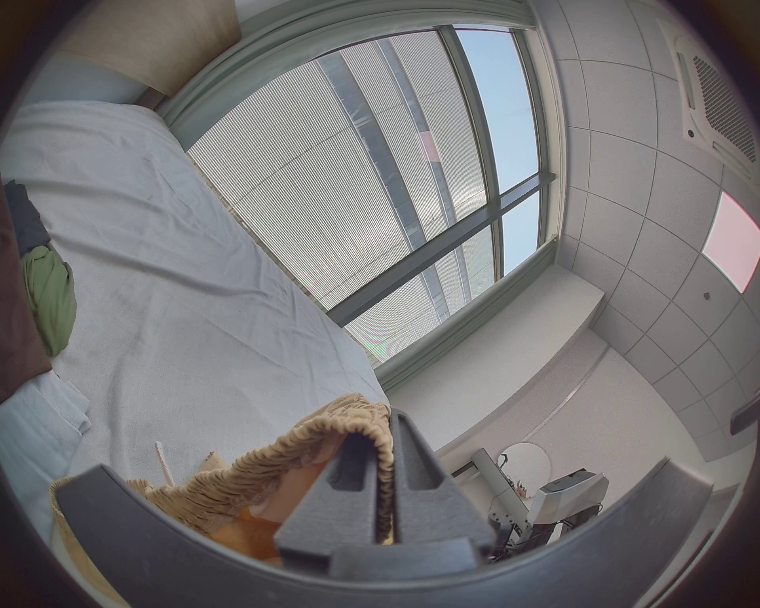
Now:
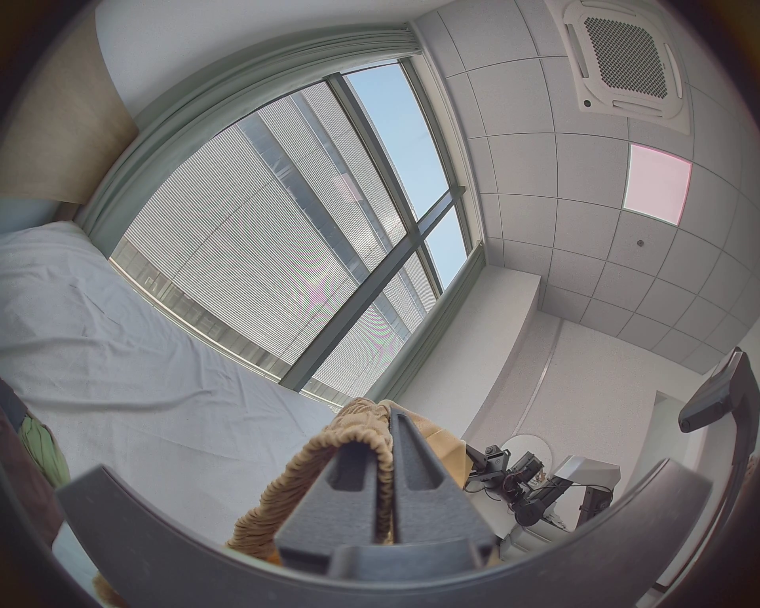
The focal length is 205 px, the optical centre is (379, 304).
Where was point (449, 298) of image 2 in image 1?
[506, 286]
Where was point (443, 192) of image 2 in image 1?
[532, 173]
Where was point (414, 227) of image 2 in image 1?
[496, 199]
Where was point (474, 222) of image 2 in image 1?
[554, 214]
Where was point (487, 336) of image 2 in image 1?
[533, 334]
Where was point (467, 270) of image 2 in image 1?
[533, 262]
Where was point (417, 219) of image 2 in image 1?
[500, 192]
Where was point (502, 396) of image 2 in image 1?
[525, 400]
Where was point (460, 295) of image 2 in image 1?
[518, 286]
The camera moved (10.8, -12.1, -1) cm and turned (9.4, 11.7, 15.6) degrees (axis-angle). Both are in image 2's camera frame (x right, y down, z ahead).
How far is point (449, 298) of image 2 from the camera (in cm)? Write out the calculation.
Same point in image 1: (506, 286)
Lens distortion: too large to triangulate
Depth: about 223.4 cm
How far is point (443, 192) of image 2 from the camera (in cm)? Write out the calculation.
Same point in image 1: (532, 173)
Lens distortion: too large to triangulate
Depth: about 207.9 cm
